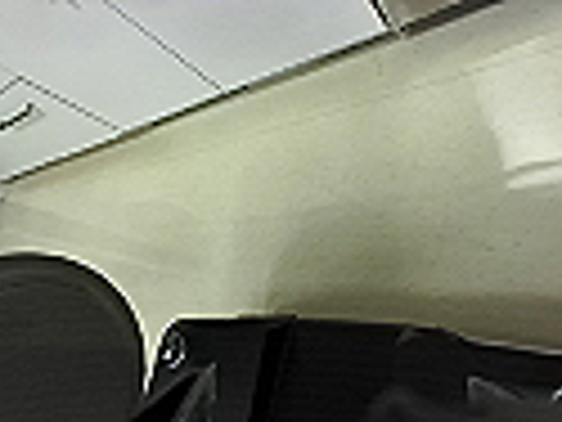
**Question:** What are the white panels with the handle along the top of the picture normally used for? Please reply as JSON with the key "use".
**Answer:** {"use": "closing off a storage space such as a cupboard or drawer"}

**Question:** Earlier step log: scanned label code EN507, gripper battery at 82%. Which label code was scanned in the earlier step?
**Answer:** EN507

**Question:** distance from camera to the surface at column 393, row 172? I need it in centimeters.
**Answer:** Approximately 86.6 centimeters.

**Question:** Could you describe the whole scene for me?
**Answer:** A pale, slightly shiny surface stretches across the middle of the view, with white panels at the top left, one of them with a curved handle. Dark gripper parts fill the bottom edge, and the image is blurry with a soft bright reflection on the right.

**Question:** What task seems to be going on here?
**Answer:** No clear task can be made out, as the gripper isn't visibly holding or touching anything.

